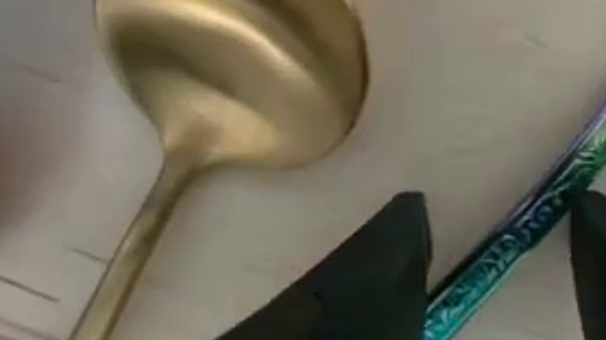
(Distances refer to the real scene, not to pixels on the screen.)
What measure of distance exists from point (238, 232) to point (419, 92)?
0.097 feet

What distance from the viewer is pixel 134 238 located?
98 mm

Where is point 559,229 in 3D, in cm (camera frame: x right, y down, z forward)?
(3.4, 0.8, 9.3)

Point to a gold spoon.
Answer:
[219, 92]

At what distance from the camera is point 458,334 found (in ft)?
0.321

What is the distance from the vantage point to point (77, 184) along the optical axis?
9.8 cm

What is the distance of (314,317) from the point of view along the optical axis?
0.069 meters

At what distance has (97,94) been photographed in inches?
3.70

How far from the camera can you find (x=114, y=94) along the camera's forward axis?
93mm

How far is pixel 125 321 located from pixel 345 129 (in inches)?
1.55

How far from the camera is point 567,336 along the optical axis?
0.313ft

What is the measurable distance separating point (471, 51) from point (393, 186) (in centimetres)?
2.1

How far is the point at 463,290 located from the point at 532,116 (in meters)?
0.026

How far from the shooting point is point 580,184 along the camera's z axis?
9.0 cm

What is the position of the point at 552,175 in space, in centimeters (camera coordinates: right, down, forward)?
(3.3, 0.1, 9.1)
